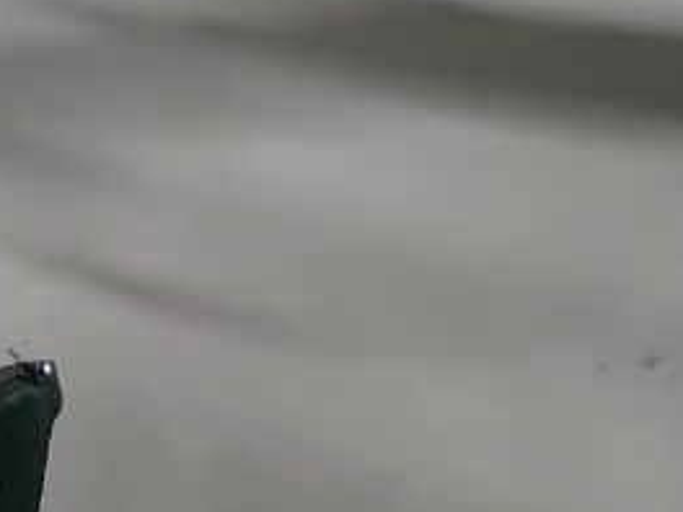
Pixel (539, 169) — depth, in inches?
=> I'd say 10.9 inches.
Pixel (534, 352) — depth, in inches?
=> I'd say 8.9 inches.
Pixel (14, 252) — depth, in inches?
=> I'd say 9.8 inches.
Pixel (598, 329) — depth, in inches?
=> I'd say 9.1 inches.
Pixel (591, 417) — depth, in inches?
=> I'd say 8.3 inches.
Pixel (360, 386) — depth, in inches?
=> I'd say 8.5 inches.
